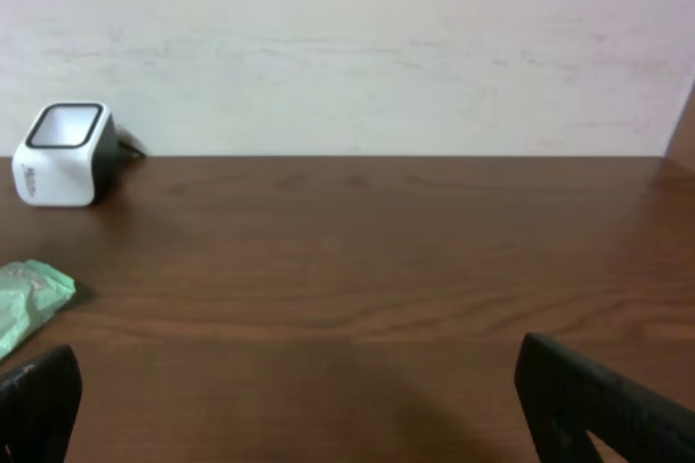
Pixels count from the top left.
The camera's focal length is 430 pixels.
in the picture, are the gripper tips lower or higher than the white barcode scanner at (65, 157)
In the picture, the gripper tips appear lower than the white barcode scanner at (65, 157).

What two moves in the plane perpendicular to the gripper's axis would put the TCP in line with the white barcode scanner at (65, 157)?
Move 24.0 cm to the left and 5.7 cm down.

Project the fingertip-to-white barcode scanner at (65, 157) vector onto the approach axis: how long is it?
Around 37.3 cm to go.

